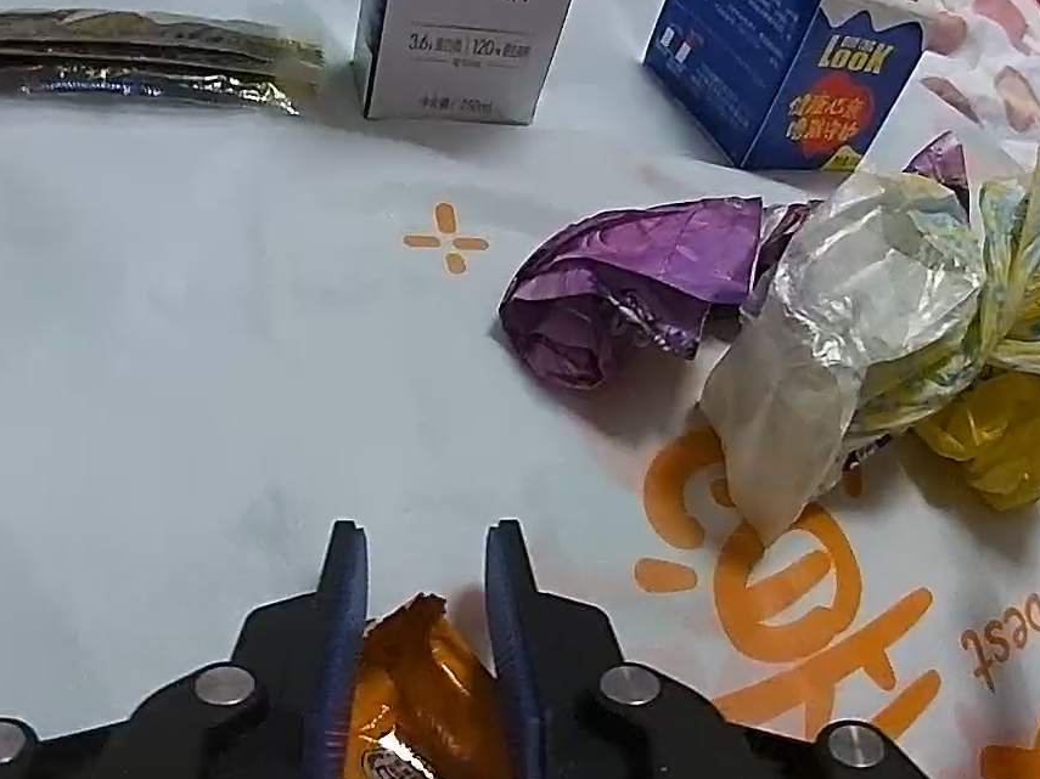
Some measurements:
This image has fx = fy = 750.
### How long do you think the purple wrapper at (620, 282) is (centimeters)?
About 6.0cm

